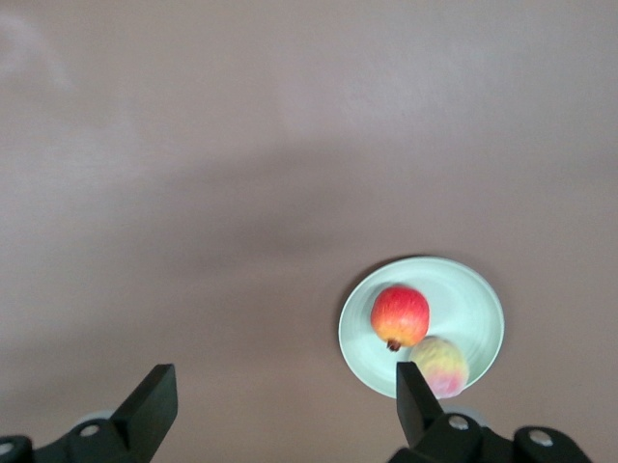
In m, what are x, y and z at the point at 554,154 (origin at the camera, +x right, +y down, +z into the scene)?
(0.304, -0.098, 0.462)

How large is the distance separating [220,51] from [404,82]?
9.10 inches

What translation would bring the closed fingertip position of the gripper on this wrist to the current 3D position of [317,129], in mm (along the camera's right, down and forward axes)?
(18, -193, 317)

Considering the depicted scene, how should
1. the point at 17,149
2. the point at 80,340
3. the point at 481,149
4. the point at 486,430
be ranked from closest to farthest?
the point at 486,430 < the point at 481,149 < the point at 17,149 < the point at 80,340

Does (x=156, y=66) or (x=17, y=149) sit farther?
(x=17, y=149)

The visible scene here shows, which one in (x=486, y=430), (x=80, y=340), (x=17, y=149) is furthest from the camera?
(x=80, y=340)

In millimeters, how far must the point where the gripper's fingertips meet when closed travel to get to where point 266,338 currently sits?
428

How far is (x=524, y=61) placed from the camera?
43.6 centimetres

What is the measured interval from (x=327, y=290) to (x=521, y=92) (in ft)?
1.168

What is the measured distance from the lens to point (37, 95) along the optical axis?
502 mm

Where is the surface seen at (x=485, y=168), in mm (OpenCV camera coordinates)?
(222, -83, 474)

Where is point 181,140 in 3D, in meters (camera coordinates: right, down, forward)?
(-0.175, -0.125, 0.501)

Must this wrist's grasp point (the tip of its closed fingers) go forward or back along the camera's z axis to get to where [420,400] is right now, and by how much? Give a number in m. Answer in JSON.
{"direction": "back", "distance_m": 0.046}

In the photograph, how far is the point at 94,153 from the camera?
518 mm

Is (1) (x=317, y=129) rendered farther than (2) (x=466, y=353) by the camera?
No

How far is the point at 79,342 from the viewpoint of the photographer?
0.612 m

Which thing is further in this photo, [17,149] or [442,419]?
[17,149]

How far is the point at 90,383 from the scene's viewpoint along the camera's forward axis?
63.3cm

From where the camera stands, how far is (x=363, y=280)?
0.511 meters

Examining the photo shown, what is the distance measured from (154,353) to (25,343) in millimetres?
225

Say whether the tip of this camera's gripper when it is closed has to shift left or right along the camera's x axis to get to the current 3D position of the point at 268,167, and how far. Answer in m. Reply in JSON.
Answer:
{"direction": "left", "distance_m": 0.046}

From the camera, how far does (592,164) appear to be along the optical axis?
461mm

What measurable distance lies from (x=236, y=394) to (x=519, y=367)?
0.441 m

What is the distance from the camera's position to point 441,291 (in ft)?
1.716

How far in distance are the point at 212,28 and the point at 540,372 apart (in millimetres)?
658

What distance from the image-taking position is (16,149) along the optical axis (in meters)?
0.527

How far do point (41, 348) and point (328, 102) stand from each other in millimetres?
615
